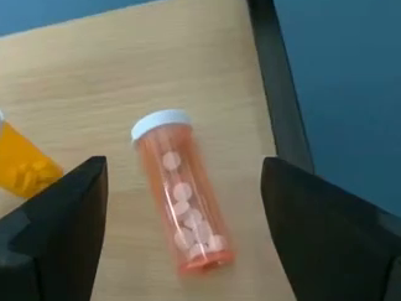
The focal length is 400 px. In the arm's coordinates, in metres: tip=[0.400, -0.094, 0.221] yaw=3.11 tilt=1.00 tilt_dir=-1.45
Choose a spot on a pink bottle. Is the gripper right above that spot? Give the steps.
Pink bottle: pixel (182, 202)
Where the gripper would land: (210, 233)
Error right in the image ≈ -0.010 m
Error up in the image ≈ 0.014 m
Image right, in the arm's axes = (cos(yaw), sin(yaw)) = (cos(3.11), sin(3.11)) = (-1.000, 0.032)
Image up, in the arm's axes = (-sin(yaw), cos(yaw)) = (-0.032, -1.000)
Move = error right * image right + error up * image up = -0.010 * (-1.000, 0.032) + 0.014 * (-0.032, -1.000) = (0.010, -0.014) m
Target = tip + move = (0.400, -0.094) + (0.010, -0.014) = (0.410, -0.108) m
Distance to move = sqrt(0.010^2 + (-0.014)^2) = 0.017 m
Lined up (within 0.02 m)? 0.017 < 0.02, so yes
